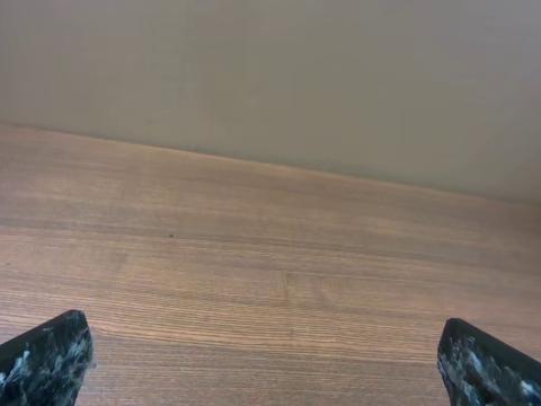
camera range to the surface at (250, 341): 303 mm
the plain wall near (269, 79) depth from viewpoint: 566 mm
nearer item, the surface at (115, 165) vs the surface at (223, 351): The surface at (223, 351)
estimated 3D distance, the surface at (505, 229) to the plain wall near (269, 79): 444 mm
